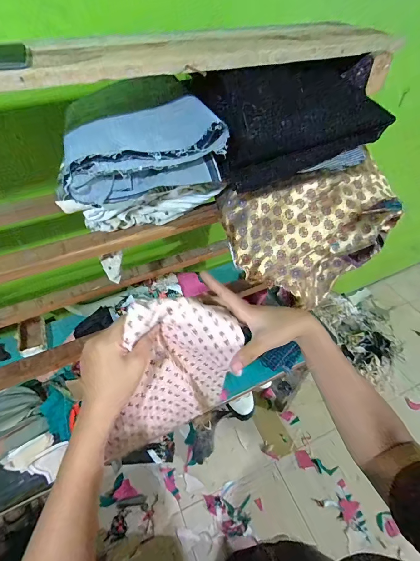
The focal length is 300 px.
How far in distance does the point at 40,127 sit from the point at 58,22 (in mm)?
325

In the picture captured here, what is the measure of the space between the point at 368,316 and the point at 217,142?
60.67 inches

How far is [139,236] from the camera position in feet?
1.605

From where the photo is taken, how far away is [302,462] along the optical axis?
118.4 cm

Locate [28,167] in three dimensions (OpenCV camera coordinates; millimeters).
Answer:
(-443, -275, 737)

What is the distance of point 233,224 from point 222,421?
101.5cm

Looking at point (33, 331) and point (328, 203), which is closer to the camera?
point (328, 203)

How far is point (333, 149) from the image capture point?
48.4 centimetres

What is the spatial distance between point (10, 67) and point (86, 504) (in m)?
0.430

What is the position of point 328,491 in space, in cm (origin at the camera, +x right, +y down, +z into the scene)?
(43.7, 77.5, 111.3)

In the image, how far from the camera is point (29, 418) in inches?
26.73

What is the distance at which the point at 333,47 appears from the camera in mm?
433

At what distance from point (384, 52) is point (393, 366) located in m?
1.387

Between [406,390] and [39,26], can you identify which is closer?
[39,26]

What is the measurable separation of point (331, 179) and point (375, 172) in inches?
3.44

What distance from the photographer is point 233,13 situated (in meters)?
0.765

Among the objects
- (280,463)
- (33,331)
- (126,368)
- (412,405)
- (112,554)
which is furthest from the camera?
(412,405)

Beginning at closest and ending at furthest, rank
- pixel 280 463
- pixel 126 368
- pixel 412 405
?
pixel 126 368, pixel 280 463, pixel 412 405

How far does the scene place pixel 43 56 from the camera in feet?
1.081

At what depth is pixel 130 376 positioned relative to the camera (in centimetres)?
32.6

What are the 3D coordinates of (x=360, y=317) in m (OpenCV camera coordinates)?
(0.800, 0.196, 1.607)

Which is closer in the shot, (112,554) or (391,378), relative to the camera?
(112,554)

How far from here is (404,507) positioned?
299mm
